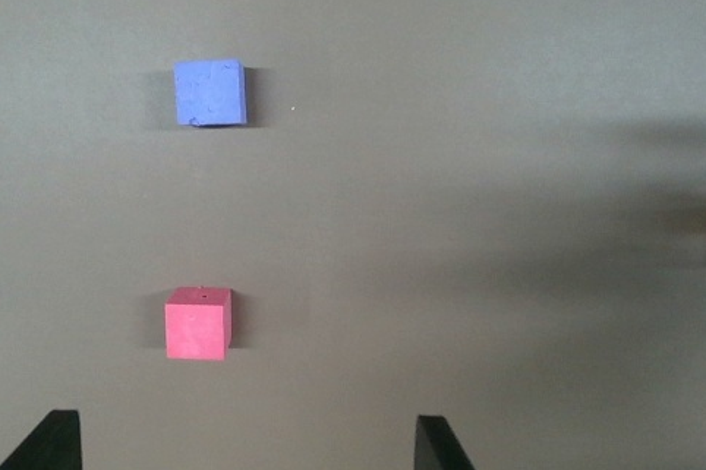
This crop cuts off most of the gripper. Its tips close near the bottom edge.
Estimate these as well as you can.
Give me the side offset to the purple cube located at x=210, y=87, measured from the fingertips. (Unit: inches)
Left 2.4 inches
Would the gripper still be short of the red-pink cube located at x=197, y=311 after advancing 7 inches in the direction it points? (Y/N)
Y
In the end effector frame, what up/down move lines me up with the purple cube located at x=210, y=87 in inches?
Up 6.6 inches
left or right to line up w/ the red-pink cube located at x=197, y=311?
Left
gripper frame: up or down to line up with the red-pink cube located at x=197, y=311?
Down
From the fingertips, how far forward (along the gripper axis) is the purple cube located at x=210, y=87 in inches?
15.3 inches
